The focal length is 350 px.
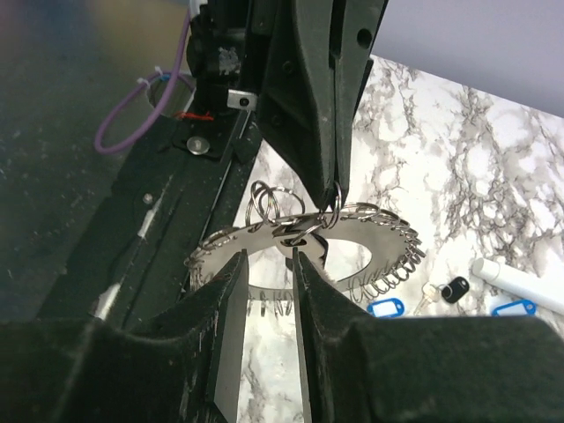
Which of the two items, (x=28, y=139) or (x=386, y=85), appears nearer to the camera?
(x=28, y=139)

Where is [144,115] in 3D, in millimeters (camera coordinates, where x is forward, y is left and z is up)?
(481, 195, 138)

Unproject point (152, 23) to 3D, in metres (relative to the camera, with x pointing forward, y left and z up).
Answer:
(0.575, 0.222, 0.319)

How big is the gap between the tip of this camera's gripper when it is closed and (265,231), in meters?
0.023

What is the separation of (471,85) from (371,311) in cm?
55.6

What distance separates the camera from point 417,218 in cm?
48.8

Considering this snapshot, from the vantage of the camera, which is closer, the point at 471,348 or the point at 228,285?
the point at 471,348

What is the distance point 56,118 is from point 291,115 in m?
0.416

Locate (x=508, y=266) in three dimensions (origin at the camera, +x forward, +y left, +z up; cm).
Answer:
(44.4, -29.0, -6.9)

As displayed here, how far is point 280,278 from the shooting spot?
407 millimetres

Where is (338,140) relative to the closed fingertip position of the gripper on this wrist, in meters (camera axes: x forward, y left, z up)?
(0.006, -0.031, 0.052)

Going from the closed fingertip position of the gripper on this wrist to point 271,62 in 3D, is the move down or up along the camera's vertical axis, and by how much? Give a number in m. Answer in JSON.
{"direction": "up", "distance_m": 0.099}

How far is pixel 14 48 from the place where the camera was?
49.5cm

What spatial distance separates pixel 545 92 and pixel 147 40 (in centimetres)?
75.9

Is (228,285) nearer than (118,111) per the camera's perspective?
Yes

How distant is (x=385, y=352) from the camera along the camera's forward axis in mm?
32

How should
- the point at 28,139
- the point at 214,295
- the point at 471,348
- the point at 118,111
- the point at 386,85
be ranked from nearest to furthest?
the point at 471,348
the point at 214,295
the point at 28,139
the point at 118,111
the point at 386,85

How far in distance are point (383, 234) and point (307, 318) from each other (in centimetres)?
10.5

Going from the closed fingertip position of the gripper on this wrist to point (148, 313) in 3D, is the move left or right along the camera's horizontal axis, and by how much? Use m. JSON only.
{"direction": "left", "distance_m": 0.136}

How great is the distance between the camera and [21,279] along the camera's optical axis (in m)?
0.349

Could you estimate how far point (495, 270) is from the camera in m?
0.439

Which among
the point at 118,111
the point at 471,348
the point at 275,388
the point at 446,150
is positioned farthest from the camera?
the point at 446,150

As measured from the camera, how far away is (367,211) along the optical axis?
0.174 m

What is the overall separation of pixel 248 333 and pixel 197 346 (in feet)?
1.056

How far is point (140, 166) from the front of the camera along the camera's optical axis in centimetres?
44.0

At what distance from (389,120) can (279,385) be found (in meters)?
0.440

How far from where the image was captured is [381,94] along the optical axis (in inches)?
23.84
